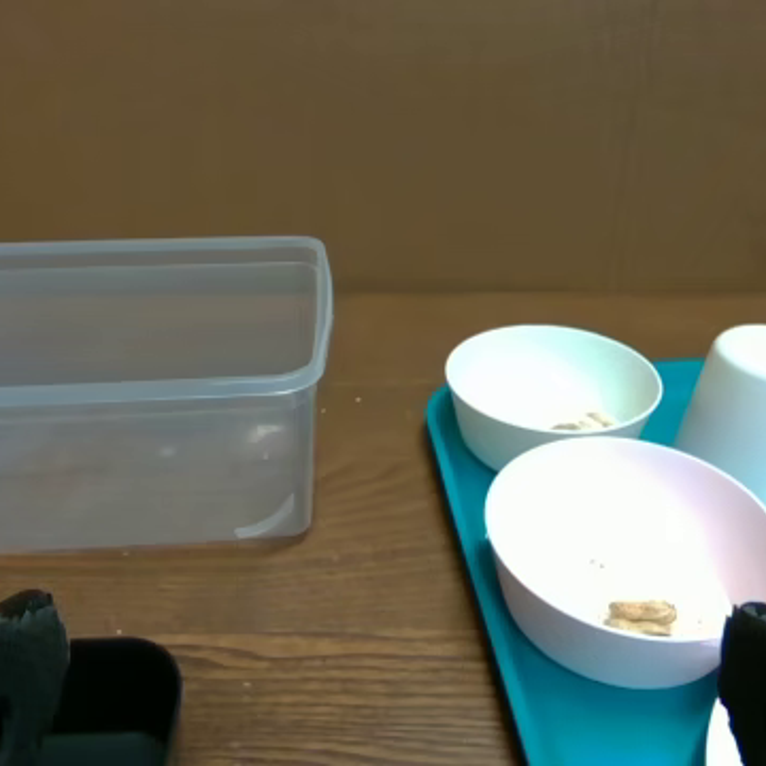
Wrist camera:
[request] Is the bowls @ 554,394 rightward of where the gripper currently is? Return JSON.
[reply] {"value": true}
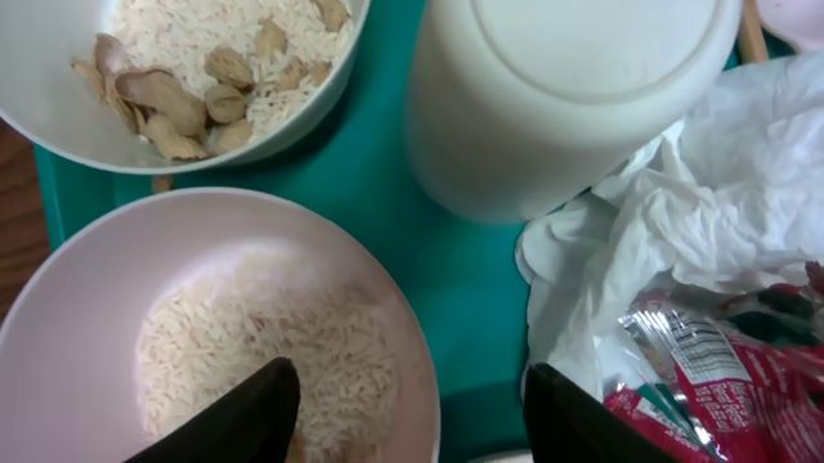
[request] Is the cup @ 565,89 rightward of where the gripper currently is? Return JSON.
[reply] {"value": true}
